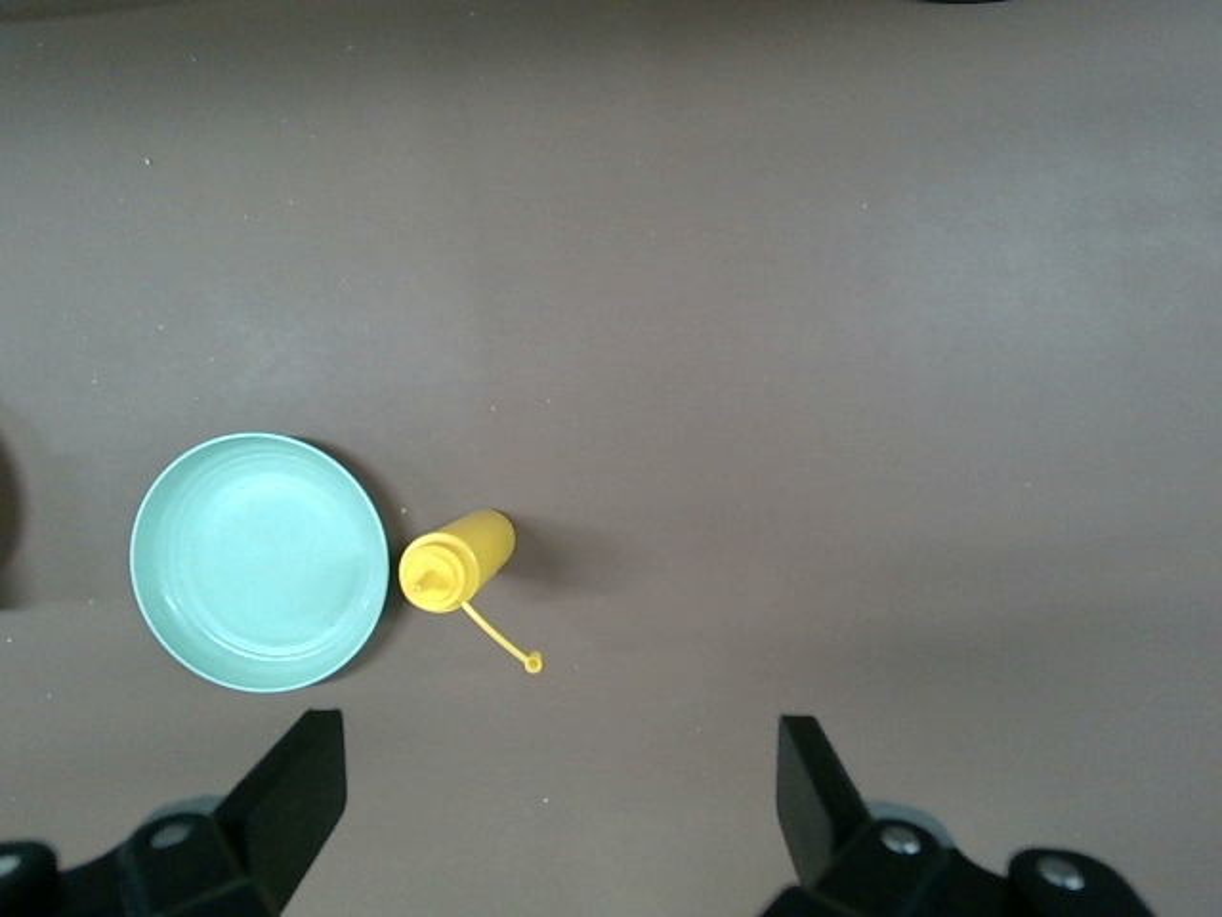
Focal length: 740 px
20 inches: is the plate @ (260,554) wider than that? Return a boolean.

False

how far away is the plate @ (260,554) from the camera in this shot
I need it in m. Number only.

0.573

